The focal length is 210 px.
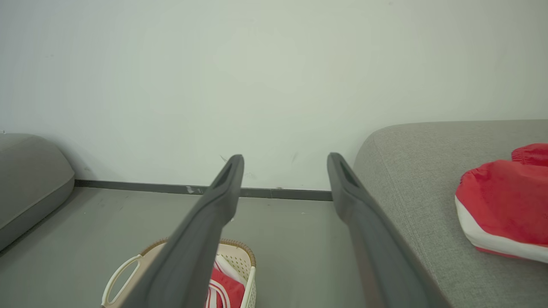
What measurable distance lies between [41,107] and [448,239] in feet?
3.97

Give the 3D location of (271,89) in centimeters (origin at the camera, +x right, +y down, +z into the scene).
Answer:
(-1.3, -21.8, 56.7)

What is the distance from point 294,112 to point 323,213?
13.95 inches

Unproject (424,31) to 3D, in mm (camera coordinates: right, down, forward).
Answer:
(314, -293, 432)

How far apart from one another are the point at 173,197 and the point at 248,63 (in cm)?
63.0

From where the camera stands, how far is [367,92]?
521mm

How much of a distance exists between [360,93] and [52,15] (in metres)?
0.87

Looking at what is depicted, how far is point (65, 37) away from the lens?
0.57 metres

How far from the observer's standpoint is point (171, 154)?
769 millimetres

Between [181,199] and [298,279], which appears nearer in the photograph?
[298,279]

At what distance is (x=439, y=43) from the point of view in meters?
0.44

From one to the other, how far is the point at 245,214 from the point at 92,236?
0.56 meters

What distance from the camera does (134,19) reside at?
1.731ft

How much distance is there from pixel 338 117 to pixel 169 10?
1.659 ft

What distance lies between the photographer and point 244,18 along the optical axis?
1.603 feet

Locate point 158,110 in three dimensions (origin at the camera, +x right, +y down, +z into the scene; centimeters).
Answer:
(-38.0, -19.3, 67.6)

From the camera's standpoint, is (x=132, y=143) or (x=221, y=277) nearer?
(x=221, y=277)

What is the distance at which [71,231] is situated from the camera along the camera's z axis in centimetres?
74.7

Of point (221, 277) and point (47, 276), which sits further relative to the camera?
point (47, 276)

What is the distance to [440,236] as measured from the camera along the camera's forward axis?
0.24 metres

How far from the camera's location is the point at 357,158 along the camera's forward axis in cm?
55.1
